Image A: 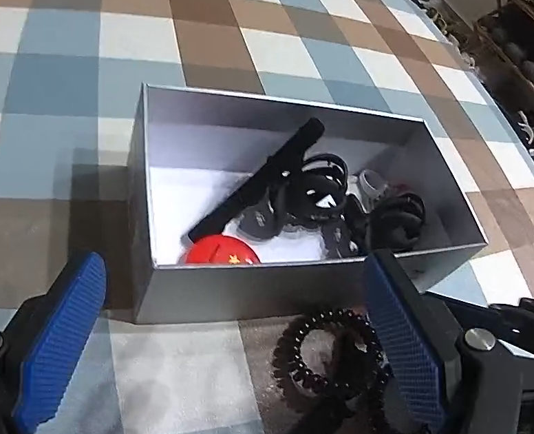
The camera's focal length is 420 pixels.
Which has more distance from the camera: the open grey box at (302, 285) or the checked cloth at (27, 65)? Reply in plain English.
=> The checked cloth, by depth.
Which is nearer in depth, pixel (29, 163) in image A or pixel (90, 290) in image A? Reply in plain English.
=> Pretty sure it's pixel (90, 290) in image A.
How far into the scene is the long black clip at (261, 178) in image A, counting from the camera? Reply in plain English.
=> Roughly 8.9 inches from the viewpoint.
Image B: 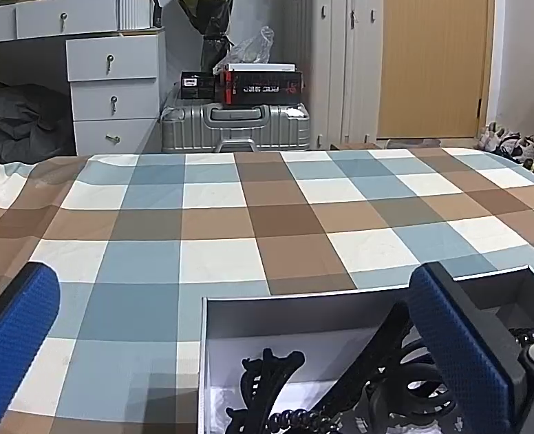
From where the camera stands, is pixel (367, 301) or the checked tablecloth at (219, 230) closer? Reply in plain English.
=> Pixel (367, 301) is nearer the lens.
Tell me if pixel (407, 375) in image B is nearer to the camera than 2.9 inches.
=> Nope
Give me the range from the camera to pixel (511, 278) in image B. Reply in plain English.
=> It's 8.2 inches away.
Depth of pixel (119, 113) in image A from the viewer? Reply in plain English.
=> Approximately 10.0 inches.
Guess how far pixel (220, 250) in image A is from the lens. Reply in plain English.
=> Estimated at 8.5 inches.
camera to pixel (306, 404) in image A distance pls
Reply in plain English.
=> Its depth is about 7.8 inches.
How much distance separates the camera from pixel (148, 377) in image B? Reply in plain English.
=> It's 8.6 inches away.
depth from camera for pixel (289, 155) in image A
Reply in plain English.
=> Estimated at 8.8 inches.
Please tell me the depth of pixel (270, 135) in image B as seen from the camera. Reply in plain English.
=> Roughly 50.7 inches from the viewpoint.
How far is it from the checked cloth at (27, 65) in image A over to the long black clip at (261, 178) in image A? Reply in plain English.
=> Around 7.2 inches.
